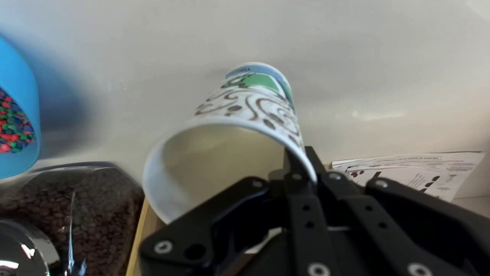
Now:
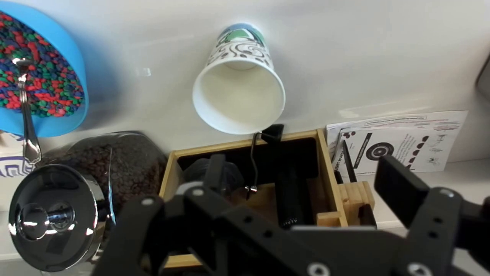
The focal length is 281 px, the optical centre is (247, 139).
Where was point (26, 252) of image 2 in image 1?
out of view
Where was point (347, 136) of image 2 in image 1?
[355, 175]
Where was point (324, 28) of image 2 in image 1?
[346, 61]
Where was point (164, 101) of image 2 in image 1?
[143, 131]
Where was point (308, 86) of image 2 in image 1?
[318, 122]
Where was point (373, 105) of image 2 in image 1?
[386, 144]
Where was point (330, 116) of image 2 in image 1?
[337, 153]
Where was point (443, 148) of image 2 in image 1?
[451, 187]
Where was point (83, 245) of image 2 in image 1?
out of view
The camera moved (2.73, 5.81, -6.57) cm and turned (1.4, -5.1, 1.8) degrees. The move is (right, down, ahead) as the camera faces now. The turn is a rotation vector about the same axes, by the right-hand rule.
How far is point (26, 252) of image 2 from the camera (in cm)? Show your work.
In image 1: out of view, so can't triangulate
Depth: about 34.3 cm
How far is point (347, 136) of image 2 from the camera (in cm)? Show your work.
In image 1: (355, 175)
Lens distortion: small
With the camera's turn undone = (355, 175) rotated by (-1.4, 5.1, -1.8) degrees = (386, 180)
Shift in y = 180 - 136 = 44 px
Pixels from centre = 180 - 139 = 41 px
Depth = (focal length * move down - pixels from centre * move ahead) / shift = (281 * 5.81 - 41 * (-6.57)) / 44 = (1632.61 - (-269.37)) / 44 = 1901.98 / 44 = 43.2 cm
